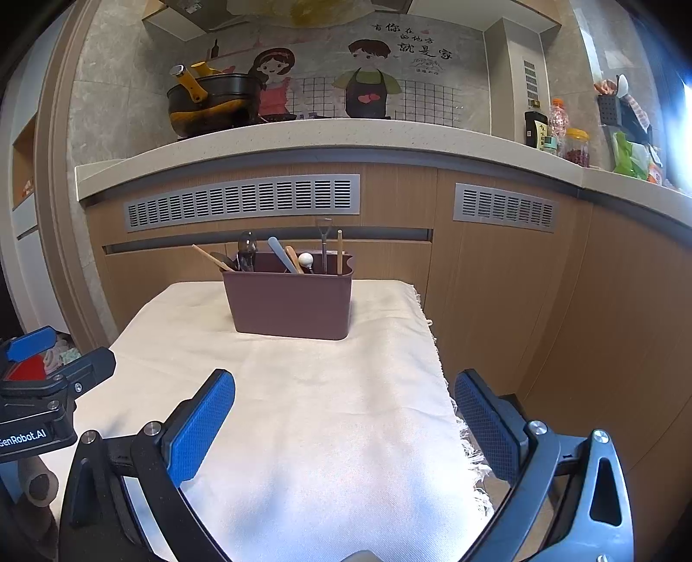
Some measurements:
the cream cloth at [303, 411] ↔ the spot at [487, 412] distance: 0.228 m
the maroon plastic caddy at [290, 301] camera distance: 0.357 m
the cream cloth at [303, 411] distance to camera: 0.266 m
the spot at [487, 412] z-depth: 0.078 m
